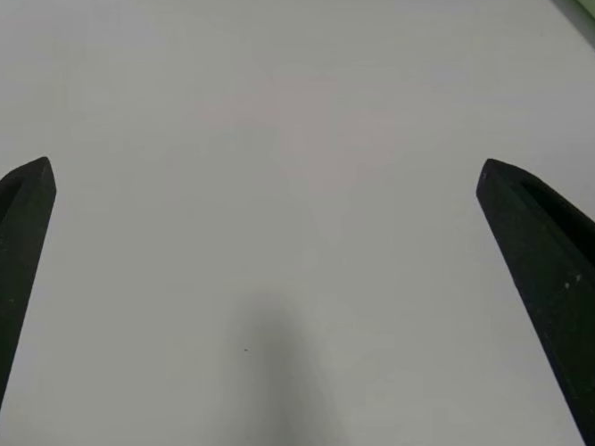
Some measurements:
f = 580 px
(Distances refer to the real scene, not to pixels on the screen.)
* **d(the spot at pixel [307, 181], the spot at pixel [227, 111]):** 61 millimeters
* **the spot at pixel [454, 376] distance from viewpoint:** 195 millimeters
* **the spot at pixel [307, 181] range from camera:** 251 millimeters
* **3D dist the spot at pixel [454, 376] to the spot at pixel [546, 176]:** 111 millimeters
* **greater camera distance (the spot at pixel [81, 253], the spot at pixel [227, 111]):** the spot at pixel [227, 111]
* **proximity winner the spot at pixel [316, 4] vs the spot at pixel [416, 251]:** the spot at pixel [416, 251]
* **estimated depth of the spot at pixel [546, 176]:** 261 millimeters
